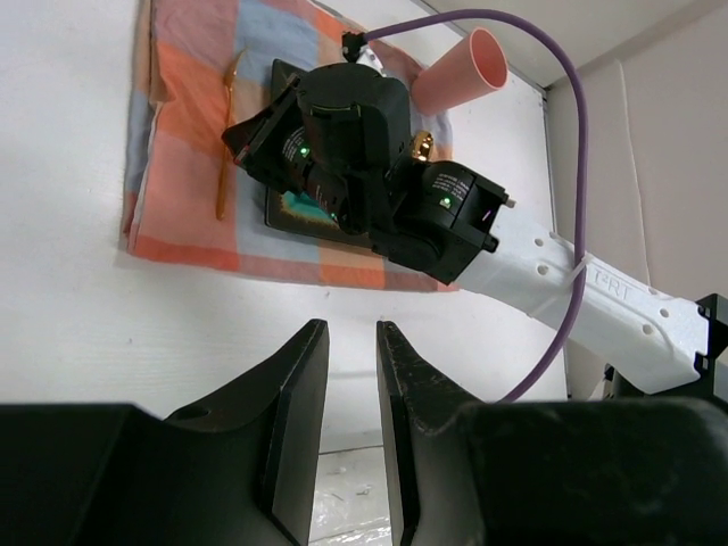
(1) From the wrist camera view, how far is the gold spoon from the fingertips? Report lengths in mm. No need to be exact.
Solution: 439mm, roughly.
